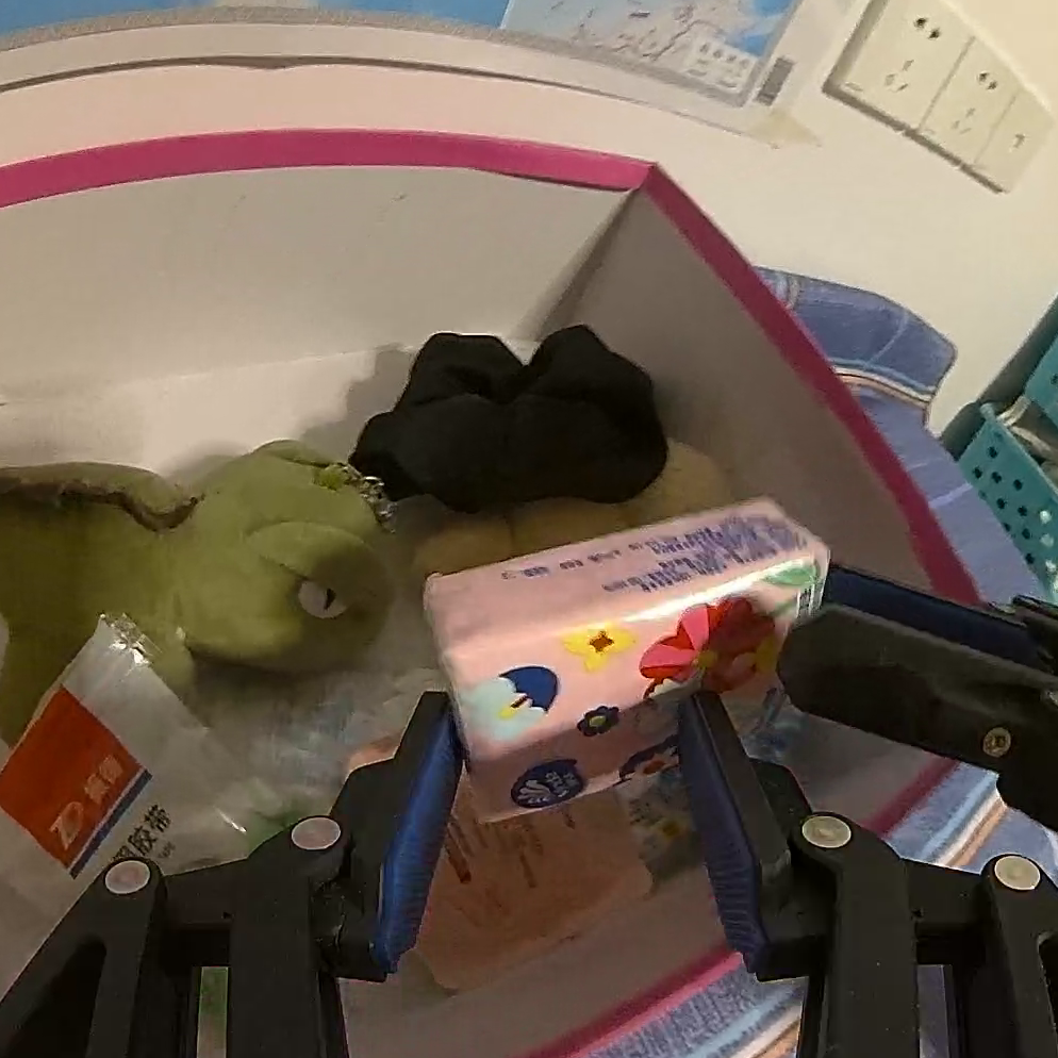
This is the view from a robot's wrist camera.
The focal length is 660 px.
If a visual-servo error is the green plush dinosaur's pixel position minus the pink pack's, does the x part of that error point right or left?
left
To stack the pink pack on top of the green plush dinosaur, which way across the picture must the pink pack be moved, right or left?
left
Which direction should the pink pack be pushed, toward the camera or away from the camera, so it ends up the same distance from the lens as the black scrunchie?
away from the camera
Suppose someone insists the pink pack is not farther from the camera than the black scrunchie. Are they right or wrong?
right
